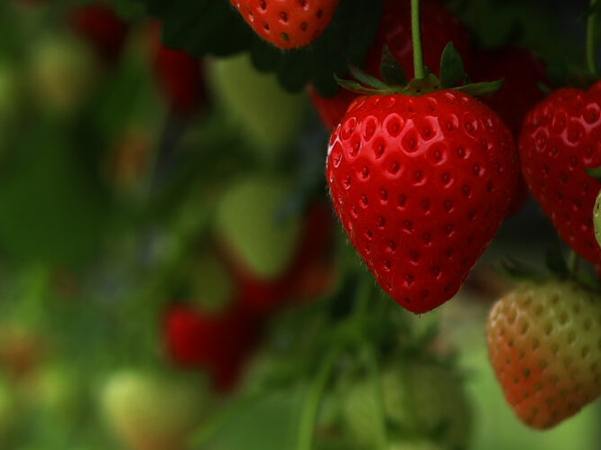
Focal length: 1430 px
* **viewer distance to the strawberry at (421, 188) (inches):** 10.6
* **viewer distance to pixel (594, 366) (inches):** 12.0
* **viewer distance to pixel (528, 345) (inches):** 12.1
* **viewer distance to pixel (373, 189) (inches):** 10.7
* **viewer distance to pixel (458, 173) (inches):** 10.6
